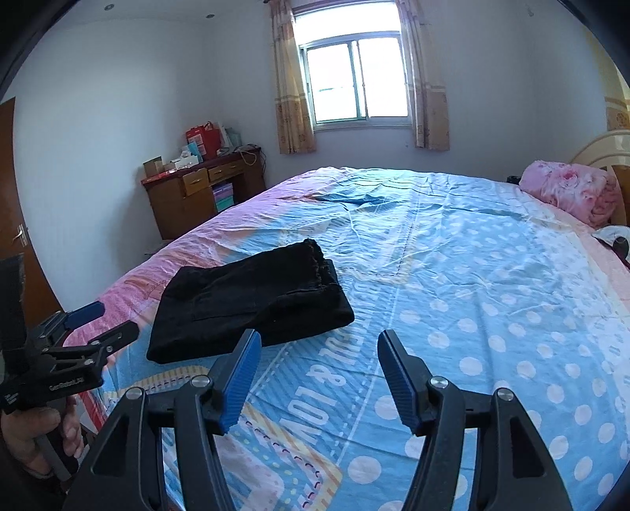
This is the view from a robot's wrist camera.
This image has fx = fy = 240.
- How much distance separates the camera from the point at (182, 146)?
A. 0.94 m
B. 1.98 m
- B.
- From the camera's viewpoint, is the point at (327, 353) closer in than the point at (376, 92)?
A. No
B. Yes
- B.
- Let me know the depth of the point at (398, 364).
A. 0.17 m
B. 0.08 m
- B.
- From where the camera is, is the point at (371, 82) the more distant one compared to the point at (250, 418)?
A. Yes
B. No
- A.
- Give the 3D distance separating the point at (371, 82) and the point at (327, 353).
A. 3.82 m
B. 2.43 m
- B.
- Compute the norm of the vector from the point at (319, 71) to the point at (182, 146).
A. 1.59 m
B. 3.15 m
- A.
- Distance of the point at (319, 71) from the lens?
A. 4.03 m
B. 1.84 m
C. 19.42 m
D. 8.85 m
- B.
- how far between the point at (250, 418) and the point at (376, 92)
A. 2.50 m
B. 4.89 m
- A.
